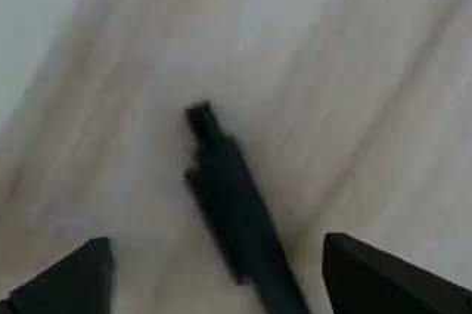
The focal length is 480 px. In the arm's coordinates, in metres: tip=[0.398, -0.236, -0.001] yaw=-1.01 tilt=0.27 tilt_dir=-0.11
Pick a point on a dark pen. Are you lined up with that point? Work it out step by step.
Dark pen: at (244, 229)
Where the gripper would land: (212, 248)
Gap right in the image ≈ 0.007 m
Gap up in the image ≈ 0.005 m
Image right, in the arm's axes = (cos(yaw), sin(yaw)) = (cos(-1.01), sin(-1.01)) = (0.532, -0.847)
Image up, in the arm's axes = (-sin(yaw), cos(yaw)) = (0.847, 0.532)
Move = gap right * image right + gap up * image up = 0.007 * (0.532, -0.847) + 0.005 * (0.847, 0.532) = (0.008, -0.003) m
New position = tip + move = (0.398, -0.236) + (0.008, -0.003) = (0.406, -0.239) m
Length of the move = sqrt(0.008^2 + (-0.003)^2) = 0.009 m
Lined up (within 0.02 m)? 0.009 < 0.02, so yes
